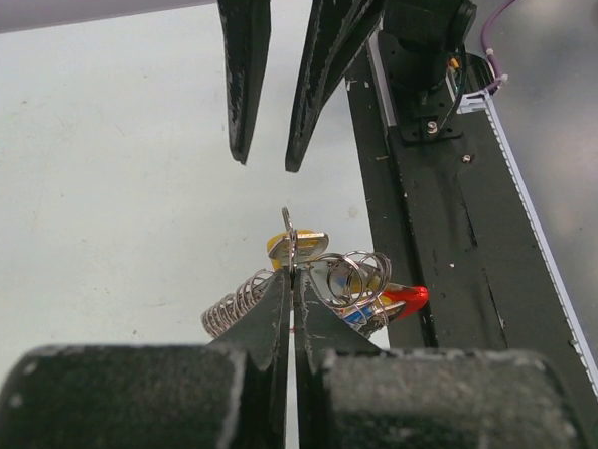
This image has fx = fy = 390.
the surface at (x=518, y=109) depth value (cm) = 48
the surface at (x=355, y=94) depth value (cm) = 53
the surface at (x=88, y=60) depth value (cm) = 61
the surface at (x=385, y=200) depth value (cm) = 45
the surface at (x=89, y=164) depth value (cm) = 51
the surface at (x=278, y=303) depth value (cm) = 11
